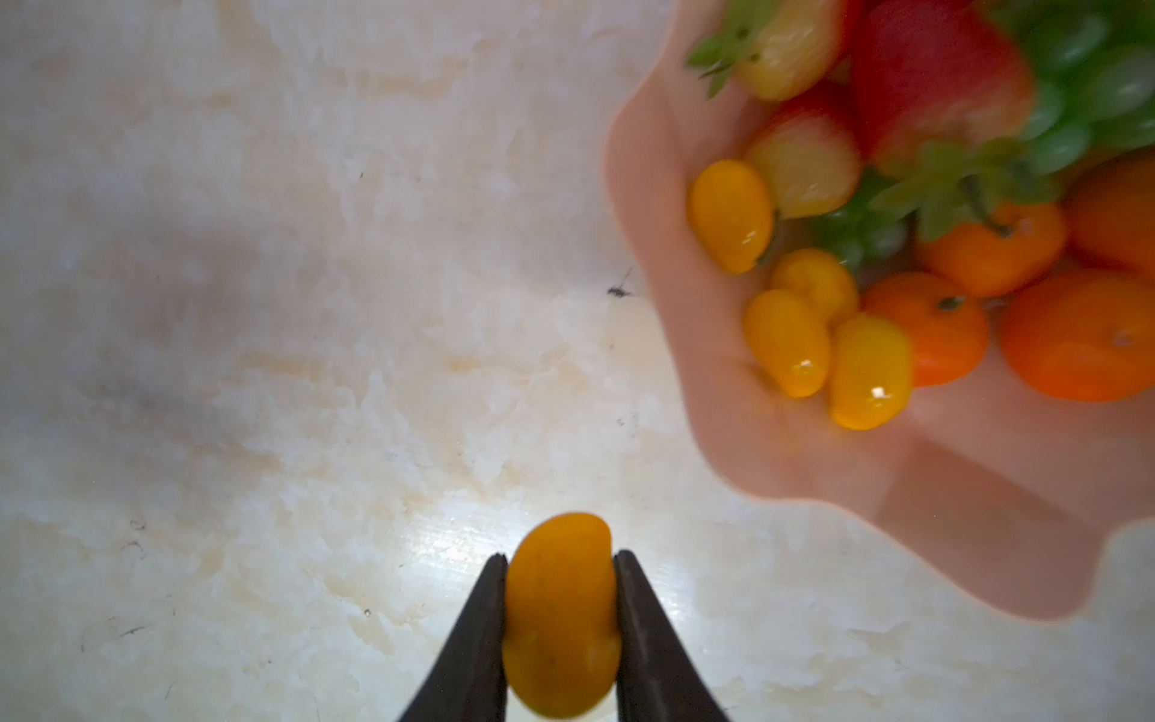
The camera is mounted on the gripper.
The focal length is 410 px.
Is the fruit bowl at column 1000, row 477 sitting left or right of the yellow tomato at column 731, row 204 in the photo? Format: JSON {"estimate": "right"}
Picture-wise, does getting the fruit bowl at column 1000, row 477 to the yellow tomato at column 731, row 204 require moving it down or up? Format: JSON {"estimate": "up"}
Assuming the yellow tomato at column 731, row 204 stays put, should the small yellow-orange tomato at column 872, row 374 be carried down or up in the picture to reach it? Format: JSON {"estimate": "up"}
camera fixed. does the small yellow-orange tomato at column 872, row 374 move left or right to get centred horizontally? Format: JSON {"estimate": "left"}
